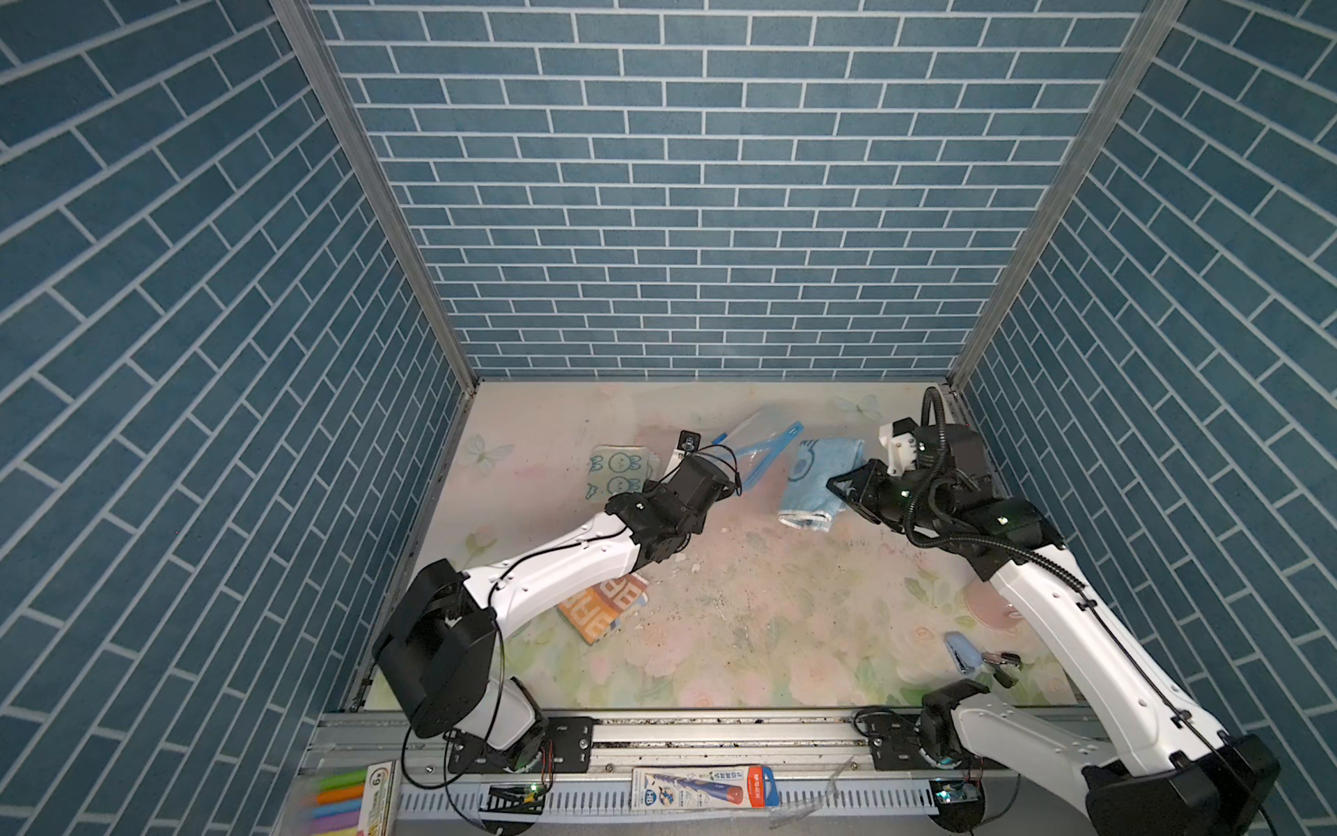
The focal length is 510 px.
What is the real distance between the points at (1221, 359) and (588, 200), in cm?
96.0
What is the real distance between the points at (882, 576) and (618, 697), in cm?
49.9
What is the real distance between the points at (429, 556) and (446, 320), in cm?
49.7
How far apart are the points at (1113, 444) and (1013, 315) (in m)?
0.37
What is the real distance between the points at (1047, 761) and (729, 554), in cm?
53.7
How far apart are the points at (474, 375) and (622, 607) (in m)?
0.72
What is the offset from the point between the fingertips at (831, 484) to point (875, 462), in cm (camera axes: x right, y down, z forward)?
2.9, -4.0, -10.1
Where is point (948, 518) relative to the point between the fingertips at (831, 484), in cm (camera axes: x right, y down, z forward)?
7.1, 1.3, -20.6
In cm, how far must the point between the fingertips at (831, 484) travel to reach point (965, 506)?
22.0
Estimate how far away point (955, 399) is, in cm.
126.6
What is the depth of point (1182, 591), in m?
0.70
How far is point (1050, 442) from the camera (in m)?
0.96
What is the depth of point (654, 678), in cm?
81.5
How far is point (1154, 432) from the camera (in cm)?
73.5
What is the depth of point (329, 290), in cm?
79.2
